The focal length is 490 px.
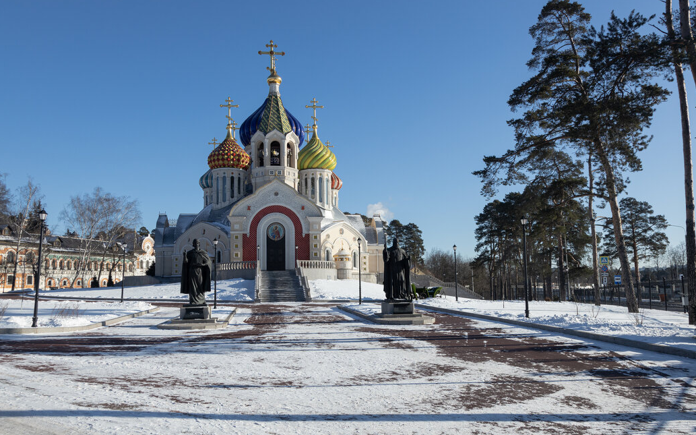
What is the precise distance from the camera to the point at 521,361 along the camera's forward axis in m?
8.74

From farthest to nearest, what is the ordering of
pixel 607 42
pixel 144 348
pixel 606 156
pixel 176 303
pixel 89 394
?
pixel 176 303 > pixel 606 156 > pixel 607 42 > pixel 144 348 > pixel 89 394

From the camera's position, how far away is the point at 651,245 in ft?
132

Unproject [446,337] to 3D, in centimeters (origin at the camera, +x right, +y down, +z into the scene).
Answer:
(241, 294, 1221)

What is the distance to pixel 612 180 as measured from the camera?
1909 centimetres

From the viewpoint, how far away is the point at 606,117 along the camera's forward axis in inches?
633

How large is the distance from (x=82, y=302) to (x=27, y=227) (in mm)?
32365

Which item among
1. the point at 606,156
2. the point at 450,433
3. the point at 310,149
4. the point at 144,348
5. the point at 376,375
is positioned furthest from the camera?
the point at 310,149

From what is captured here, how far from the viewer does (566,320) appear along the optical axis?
1475 centimetres

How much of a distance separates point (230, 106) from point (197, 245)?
3625 centimetres

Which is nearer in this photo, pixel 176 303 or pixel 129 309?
pixel 129 309

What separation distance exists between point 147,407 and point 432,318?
12157 millimetres

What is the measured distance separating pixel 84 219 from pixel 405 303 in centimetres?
3611

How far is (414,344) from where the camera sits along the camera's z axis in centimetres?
1082

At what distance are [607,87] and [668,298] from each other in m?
38.1

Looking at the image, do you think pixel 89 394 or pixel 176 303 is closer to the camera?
pixel 89 394

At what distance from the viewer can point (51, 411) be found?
495cm

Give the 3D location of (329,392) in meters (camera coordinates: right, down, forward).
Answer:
(-0.23, 2.20, 6.21)

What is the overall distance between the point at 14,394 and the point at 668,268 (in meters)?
91.4

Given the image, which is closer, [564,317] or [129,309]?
[564,317]

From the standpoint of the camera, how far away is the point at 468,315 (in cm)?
1888

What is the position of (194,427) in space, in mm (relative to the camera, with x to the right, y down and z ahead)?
(-1434, 1959, 4570)

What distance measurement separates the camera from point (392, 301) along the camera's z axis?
53.3 ft
